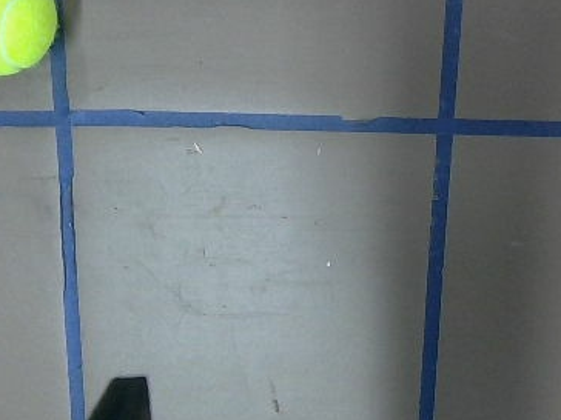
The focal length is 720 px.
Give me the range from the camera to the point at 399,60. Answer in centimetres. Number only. 43.2
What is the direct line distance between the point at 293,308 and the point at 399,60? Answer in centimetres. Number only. 17.3
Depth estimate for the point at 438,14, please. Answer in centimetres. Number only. 42.3
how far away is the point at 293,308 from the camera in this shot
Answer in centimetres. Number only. 47.4
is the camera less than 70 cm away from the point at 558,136 Yes
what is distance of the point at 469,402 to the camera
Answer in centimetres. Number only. 47.9
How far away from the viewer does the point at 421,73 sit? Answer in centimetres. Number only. 43.2
